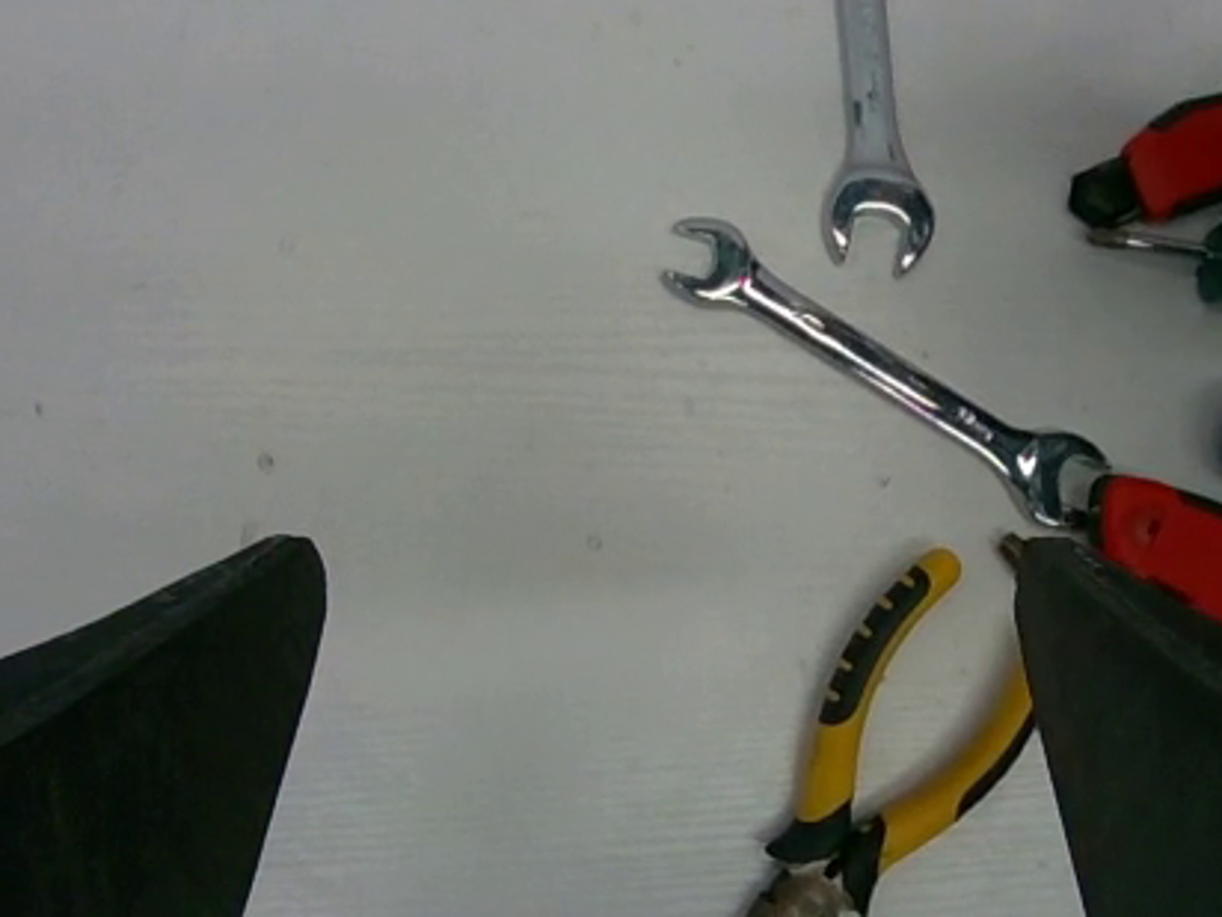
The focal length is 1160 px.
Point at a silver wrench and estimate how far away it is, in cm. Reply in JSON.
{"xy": [1048, 470], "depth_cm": 34.0}
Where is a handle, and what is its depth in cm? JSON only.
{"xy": [1173, 538], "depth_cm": 32.5}
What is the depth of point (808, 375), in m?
0.336
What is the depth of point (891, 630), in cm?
32.0
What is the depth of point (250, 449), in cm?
31.3
